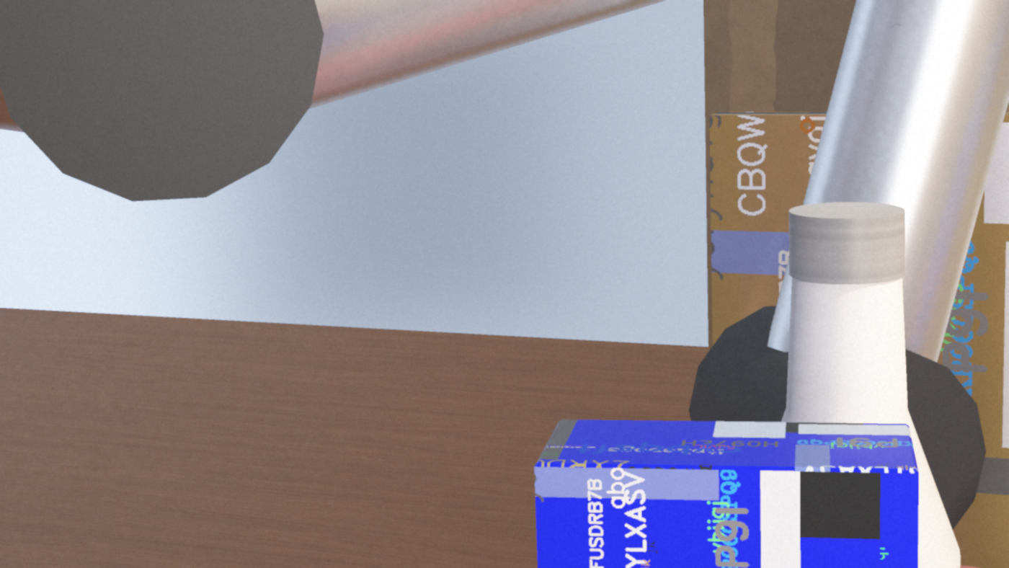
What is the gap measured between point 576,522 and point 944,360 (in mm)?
676

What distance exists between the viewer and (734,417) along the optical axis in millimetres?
637

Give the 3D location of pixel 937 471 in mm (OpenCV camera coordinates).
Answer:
(156, 68, 613)

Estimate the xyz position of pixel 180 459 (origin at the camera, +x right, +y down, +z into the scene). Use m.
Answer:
(-0.817, 0.442, 4.280)

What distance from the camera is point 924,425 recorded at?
0.609 meters

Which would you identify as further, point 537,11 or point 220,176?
point 537,11

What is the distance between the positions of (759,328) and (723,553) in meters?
0.284

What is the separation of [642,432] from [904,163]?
0.771 ft

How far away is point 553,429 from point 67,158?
4.029m

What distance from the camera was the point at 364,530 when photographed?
368.2 cm

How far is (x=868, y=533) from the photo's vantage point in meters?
0.382

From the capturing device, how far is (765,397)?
617 mm

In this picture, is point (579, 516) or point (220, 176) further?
point (220, 176)

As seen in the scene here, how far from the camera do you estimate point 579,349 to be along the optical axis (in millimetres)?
5335

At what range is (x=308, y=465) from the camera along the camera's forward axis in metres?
4.189

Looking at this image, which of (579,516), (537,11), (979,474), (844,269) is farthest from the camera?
(979,474)

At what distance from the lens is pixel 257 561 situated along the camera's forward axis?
3.512 meters

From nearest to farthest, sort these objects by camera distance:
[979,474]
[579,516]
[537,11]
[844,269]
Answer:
[579,516] → [844,269] → [537,11] → [979,474]

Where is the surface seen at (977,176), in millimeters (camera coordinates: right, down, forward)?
(172, -39, 617)

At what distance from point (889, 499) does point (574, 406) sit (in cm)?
429.0

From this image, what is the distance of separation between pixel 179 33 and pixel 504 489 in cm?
355.6

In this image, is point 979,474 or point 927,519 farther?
point 979,474

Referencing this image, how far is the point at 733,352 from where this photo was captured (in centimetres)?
66.2
